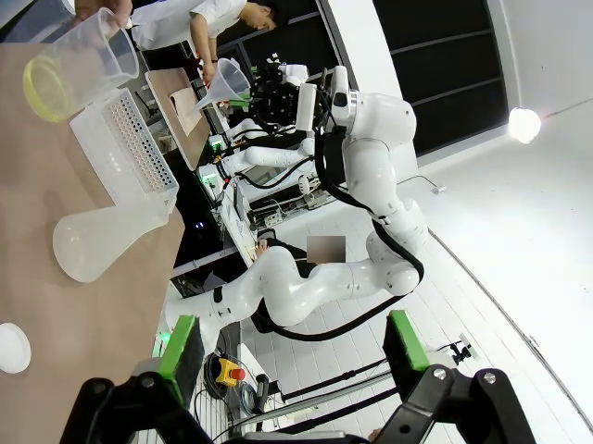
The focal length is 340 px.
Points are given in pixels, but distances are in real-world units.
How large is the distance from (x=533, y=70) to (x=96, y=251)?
19.421ft

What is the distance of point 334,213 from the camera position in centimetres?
497.7

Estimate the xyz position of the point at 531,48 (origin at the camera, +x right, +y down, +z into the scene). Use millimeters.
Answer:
(3639, -2769, 3705)

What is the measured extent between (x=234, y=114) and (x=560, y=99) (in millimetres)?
4850

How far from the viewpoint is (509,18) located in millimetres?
3828

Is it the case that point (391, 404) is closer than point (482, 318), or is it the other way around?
point (391, 404)

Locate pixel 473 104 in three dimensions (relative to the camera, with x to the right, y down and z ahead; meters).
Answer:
(3.070, -2.115, 4.944)

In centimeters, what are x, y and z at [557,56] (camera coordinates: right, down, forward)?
(369.4, -241.4, 321.3)

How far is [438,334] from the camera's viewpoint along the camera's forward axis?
2.77m

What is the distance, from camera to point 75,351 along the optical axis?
1.132 ft

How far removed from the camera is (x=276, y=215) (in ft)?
16.66

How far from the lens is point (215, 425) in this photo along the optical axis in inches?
33.80

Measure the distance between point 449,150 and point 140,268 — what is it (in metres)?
5.59

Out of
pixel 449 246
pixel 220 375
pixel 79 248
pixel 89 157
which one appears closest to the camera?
pixel 79 248

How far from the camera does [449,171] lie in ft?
15.71

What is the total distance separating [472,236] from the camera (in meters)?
3.58

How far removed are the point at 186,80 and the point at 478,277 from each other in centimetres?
329.3

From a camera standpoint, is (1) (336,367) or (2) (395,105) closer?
(2) (395,105)

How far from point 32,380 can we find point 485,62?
6.30m

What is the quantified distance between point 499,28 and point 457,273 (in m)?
4.27

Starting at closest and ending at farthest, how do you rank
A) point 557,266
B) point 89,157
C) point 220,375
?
point 89,157, point 220,375, point 557,266

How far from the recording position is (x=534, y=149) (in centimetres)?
437.7

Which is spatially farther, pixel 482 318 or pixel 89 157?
pixel 482 318
